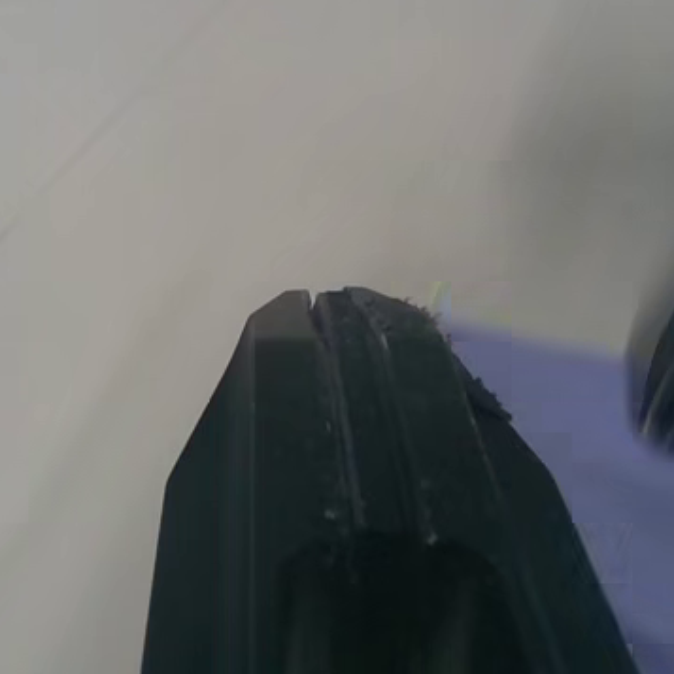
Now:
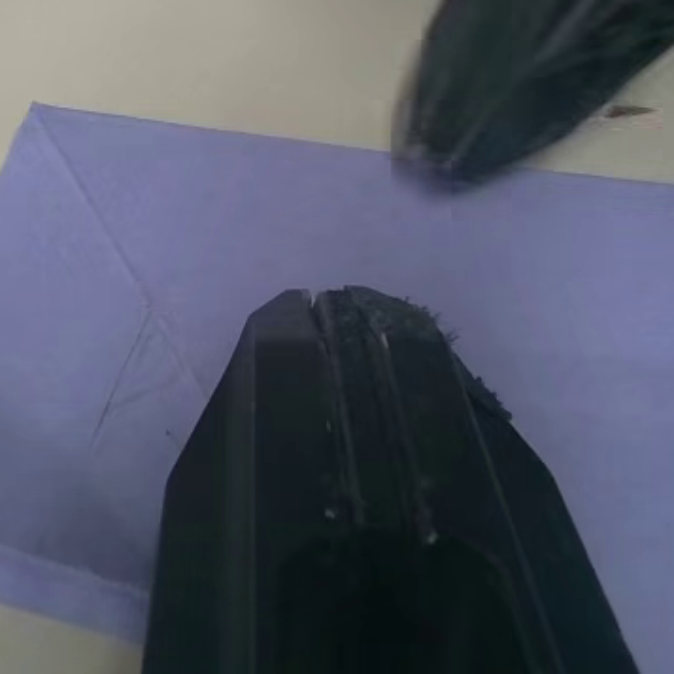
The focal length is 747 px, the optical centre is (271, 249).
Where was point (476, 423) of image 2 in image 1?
on the gripper
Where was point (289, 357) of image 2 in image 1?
on the gripper
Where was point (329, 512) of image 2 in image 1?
on the gripper
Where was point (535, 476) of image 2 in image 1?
on the gripper
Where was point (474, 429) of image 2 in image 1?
on the gripper
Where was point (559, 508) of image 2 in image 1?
on the gripper
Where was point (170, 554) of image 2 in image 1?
on the gripper
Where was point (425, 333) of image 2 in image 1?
on the gripper
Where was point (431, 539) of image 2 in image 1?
on the gripper
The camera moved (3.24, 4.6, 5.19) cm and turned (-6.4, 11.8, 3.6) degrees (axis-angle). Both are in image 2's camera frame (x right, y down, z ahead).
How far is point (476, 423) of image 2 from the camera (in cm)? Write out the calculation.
In image 1: it moves with the camera, so can't triangulate
Depth ≈ 6.7 cm
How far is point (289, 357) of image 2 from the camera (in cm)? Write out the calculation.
In image 1: it moves with the camera, so can't triangulate
Depth ≈ 7.2 cm
